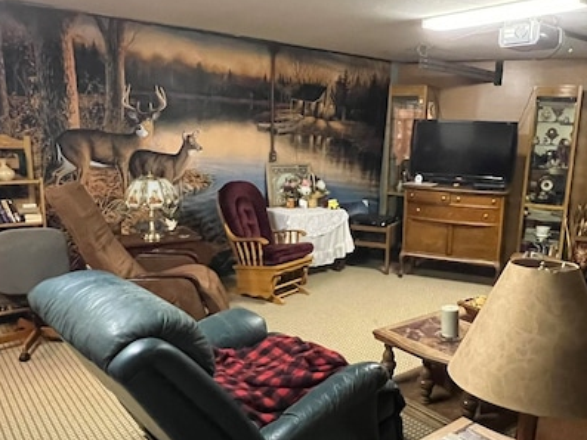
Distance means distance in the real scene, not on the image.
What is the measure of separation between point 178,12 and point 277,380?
3.09 m

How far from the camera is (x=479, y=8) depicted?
3305mm

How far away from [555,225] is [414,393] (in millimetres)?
3085

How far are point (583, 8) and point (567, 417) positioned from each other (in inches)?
110

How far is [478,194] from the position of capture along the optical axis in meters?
5.07

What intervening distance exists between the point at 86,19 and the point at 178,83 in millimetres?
852

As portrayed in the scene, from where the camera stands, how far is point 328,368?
2202 millimetres

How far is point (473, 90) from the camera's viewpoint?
18.7 ft

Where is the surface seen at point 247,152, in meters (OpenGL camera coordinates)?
(-0.45, 0.68, -5.36)

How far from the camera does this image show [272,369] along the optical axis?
2.21 m

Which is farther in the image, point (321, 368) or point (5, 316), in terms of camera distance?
point (5, 316)

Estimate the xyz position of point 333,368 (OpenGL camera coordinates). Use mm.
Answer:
(176, -643, -2212)

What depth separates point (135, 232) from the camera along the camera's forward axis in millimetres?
4517

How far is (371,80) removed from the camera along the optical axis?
602cm

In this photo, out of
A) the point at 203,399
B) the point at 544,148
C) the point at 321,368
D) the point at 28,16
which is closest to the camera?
the point at 203,399

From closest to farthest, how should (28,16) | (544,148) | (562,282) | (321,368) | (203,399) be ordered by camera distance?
(562,282), (203,399), (321,368), (28,16), (544,148)

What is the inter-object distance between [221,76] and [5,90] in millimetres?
1763

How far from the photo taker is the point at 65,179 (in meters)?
4.45

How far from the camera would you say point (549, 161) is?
5.12 meters

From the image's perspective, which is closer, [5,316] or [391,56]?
[5,316]

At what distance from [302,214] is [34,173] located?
7.47 ft

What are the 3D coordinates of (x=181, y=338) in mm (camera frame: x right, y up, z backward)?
(-321, -347, -1539)
